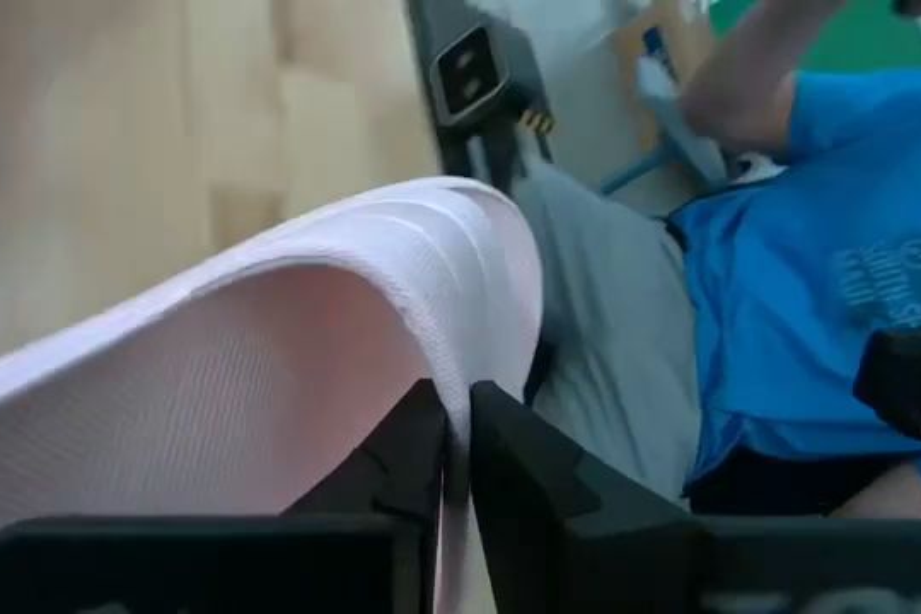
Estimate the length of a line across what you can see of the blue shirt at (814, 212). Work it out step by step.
Actual span ~ 48.2 cm
Edges: (814, 75), (814, 457)
Span in pixels = 457 - 75 = 382 px
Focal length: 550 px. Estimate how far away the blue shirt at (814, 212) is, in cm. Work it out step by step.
Depth = focal length * actual span / span in pixels = 550 * 48.2 / 382 = 69.4 cm
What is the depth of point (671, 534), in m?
0.038
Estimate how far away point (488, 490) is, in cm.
8.6
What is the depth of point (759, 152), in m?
0.769
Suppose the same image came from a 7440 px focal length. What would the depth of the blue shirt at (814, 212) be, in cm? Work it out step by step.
Depth = focal length * actual span / span in pixels = 7440 * 48.2 / 382 = 938.8 cm
